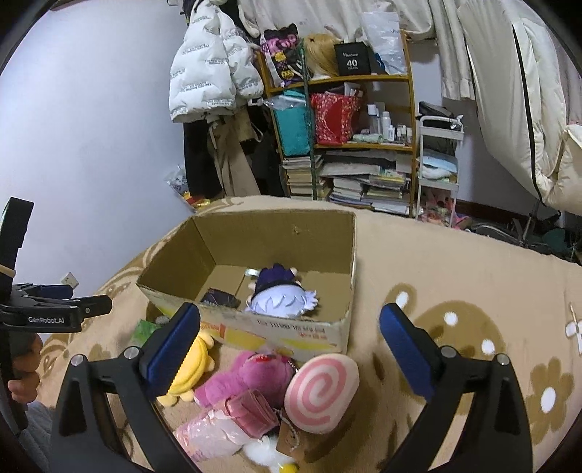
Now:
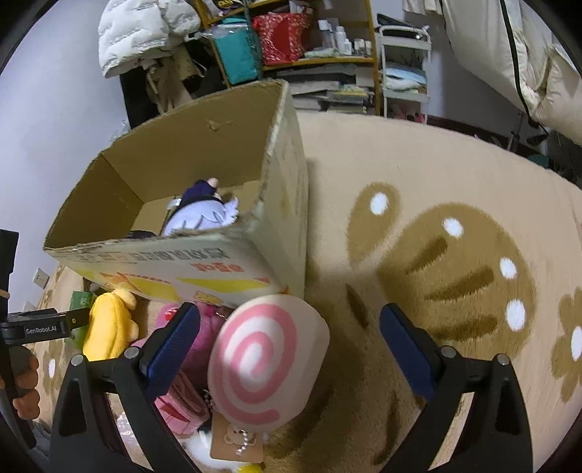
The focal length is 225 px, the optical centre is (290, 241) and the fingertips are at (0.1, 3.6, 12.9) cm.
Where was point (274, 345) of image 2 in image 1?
[332, 381]
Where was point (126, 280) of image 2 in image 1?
[222, 329]
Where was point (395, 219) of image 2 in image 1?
[411, 312]
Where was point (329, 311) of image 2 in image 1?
[360, 368]
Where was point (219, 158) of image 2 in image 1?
[295, 252]
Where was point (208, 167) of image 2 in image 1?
[285, 255]
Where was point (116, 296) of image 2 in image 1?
[200, 337]
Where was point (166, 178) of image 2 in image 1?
[243, 253]
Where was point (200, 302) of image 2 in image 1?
[275, 353]
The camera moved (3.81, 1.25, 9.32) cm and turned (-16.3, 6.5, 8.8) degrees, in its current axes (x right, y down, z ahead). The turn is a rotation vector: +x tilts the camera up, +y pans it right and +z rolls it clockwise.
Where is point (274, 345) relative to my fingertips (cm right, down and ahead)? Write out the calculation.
Same point in image 1: (332, 381)
Lens distortion: too large to triangulate
Estimated depth: about 10.0 cm
Right of the camera: about -0.8 cm
Down from the camera: about 5.0 cm
Offset = (right, down, depth) - fingertips = (-0.8, 5.0, 10.0) - (0.1, 3.6, 12.9) = (-0.9, 1.4, -2.9) cm
Between the fingers? maybe
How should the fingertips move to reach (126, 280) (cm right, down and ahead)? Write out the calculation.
Same point in image 1: (222, 329)
Lens distortion: too large to triangulate
Estimated depth: about 13.6 cm
Right of the camera: about -12.4 cm
Down from the camera: about 2.9 cm
Offset = (right, down, depth) - fingertips = (-12.4, 2.9, 13.6) - (0.1, 3.6, 12.9) = (-12.5, -0.7, 0.7) cm
Between the fingers? no
